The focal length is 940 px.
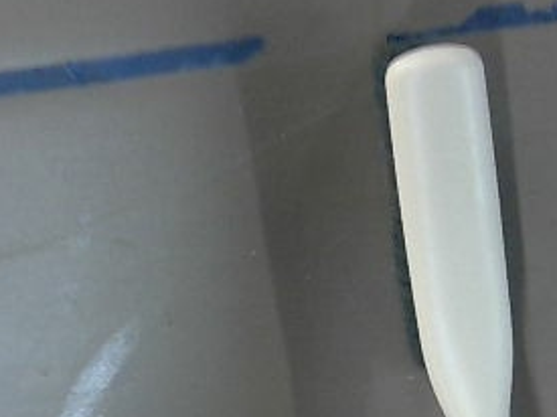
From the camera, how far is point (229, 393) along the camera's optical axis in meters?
0.428

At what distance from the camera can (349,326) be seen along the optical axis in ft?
1.396

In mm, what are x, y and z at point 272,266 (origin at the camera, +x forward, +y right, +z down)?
(420, -3, 26)

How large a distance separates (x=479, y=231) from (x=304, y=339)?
10.4 centimetres

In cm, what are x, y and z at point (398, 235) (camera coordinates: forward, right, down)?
(42.1, 5.4, 1.2)

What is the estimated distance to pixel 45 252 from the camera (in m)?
0.416

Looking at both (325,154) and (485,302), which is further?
(325,154)

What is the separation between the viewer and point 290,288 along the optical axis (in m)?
0.422

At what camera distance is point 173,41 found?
0.406 m

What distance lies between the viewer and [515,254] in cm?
42.3

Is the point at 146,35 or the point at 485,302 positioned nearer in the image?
the point at 485,302

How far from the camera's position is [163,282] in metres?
0.420

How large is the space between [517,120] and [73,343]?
22.1cm

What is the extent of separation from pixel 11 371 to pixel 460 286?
0.671 ft

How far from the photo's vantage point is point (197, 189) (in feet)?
1.360

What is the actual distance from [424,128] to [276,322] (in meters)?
0.116

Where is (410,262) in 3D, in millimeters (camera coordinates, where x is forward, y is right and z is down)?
(386, 54, 22)

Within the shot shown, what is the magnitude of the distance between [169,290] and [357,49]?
13.4 cm

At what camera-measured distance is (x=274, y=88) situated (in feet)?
1.345

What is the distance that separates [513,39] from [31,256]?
0.753 feet
